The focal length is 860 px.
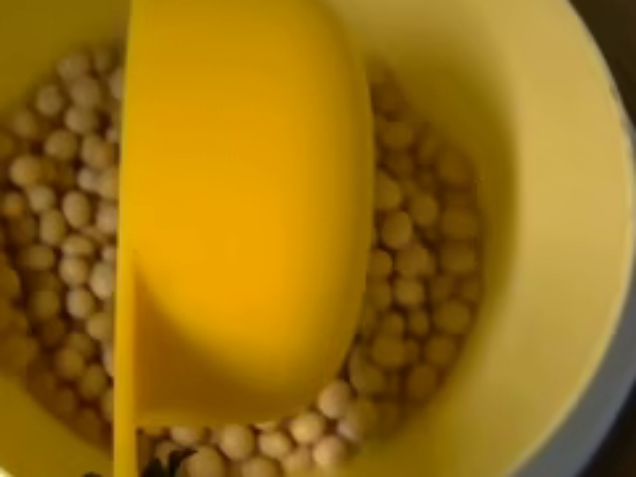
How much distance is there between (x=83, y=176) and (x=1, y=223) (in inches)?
0.77

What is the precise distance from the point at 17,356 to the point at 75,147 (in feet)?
0.150

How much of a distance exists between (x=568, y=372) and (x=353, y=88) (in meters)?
0.057

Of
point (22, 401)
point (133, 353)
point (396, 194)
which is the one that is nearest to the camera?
point (133, 353)

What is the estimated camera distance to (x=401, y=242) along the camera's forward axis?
17.2 cm

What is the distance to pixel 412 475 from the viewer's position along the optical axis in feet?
0.478

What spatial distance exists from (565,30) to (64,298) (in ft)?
0.323

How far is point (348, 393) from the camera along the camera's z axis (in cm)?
16.3

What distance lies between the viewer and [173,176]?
92 mm

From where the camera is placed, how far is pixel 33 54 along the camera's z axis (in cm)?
16.4

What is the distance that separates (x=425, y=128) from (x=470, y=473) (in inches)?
2.89

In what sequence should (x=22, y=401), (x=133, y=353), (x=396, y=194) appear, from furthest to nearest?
(x=396, y=194) → (x=22, y=401) → (x=133, y=353)

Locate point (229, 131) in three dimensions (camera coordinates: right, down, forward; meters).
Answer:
(-0.010, -0.012, 0.096)

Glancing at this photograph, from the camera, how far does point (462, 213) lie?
0.175 m

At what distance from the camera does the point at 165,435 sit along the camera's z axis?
0.158 m

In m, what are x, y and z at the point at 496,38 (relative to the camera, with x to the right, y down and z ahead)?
(0.029, -0.035, 0.161)

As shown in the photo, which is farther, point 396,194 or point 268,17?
point 396,194

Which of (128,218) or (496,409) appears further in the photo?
(496,409)

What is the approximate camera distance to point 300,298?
10.0 cm

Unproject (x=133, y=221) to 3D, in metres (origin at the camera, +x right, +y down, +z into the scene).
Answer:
(-0.020, -0.002, 0.091)

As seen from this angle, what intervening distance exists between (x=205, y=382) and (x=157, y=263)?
1.7 cm

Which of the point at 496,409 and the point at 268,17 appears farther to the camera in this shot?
the point at 496,409

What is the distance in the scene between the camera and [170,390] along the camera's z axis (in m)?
0.100
